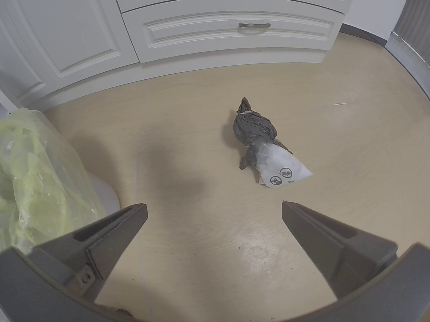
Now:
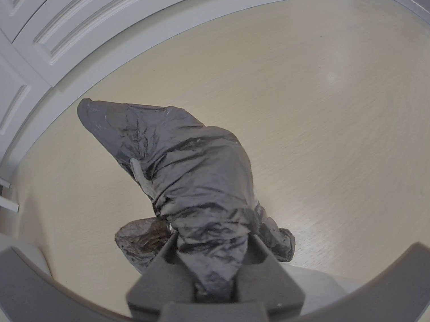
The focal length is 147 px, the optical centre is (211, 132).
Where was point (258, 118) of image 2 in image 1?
[283, 143]
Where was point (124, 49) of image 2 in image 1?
[206, 63]
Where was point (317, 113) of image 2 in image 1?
[306, 148]
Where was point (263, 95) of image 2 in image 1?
[287, 133]
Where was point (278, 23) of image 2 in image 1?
[306, 88]
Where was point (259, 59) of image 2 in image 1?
[290, 113]
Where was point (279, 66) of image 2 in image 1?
[298, 121]
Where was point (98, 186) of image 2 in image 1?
[198, 152]
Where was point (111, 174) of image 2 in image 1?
[209, 148]
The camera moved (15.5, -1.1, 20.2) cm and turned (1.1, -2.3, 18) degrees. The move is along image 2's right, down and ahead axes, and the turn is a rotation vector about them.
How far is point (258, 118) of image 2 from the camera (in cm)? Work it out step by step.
Same point in image 1: (283, 143)
Lens distortion: too large to triangulate
Depth by eye ≈ 15.6 cm
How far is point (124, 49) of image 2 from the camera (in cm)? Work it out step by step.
Same point in image 1: (206, 63)
Lens distortion: too large to triangulate
Depth by eye ≈ 32.4 cm
